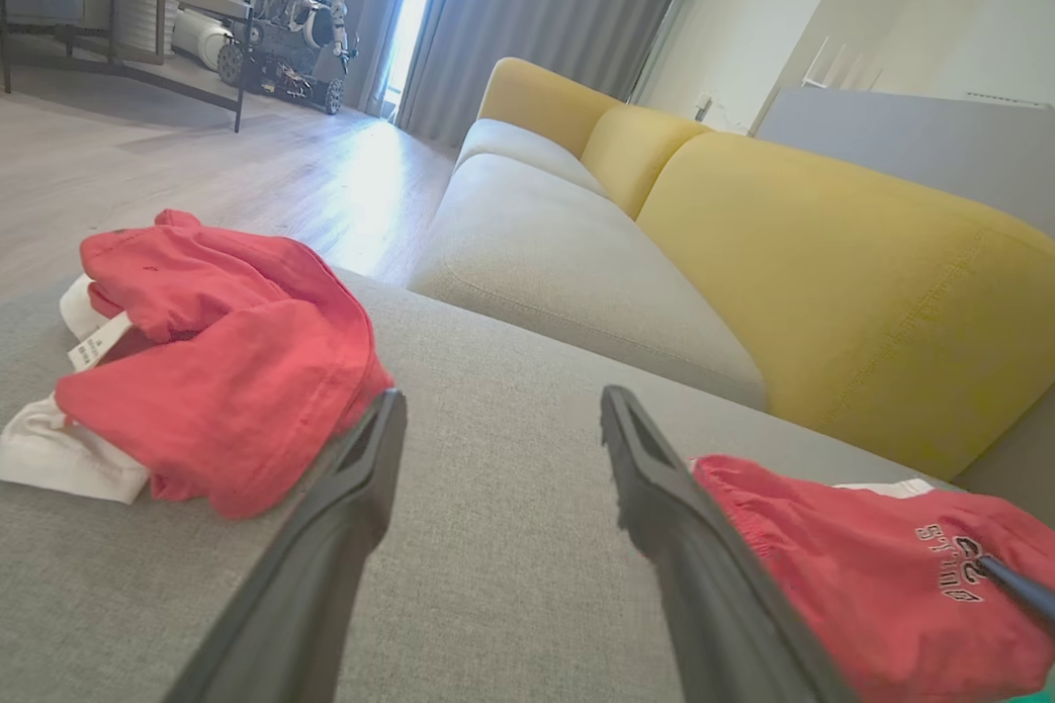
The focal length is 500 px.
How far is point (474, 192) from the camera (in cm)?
101.0
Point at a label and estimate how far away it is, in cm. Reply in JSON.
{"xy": [88, 352], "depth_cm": 21.3}
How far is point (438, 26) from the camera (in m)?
3.232
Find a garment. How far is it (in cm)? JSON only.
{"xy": [250, 375], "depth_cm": 21.8}
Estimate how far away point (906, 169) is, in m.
1.071
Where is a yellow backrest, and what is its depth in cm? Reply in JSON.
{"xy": [906, 304], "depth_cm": 63.9}
